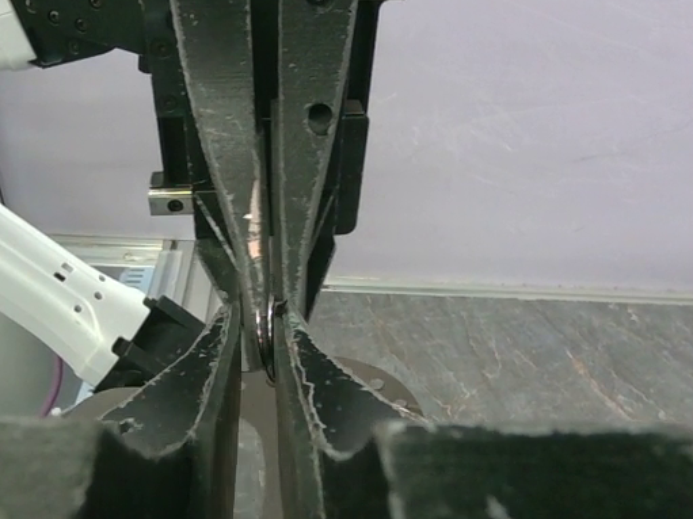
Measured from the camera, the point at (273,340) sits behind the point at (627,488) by 11.4 cm.
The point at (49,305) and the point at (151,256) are 33.0 cm apart.
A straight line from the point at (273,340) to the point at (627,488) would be 11.9 cm long.
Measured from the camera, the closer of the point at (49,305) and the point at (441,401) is the point at (49,305).
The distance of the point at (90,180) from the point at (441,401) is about 46.7 cm.
